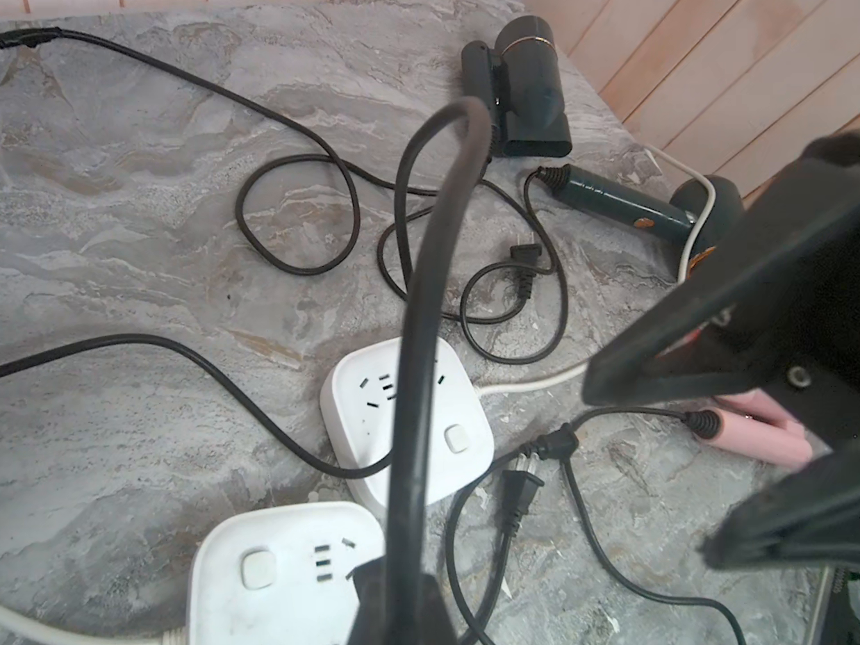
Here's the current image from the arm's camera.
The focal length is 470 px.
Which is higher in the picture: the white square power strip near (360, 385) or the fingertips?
The white square power strip near (360, 385) is higher in the picture.

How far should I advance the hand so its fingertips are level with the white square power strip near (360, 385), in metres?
Something like 0.174 metres.

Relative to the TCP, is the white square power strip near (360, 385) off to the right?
no

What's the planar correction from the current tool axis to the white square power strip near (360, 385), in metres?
The gripper should go 0.025 metres left and 0.065 metres down.

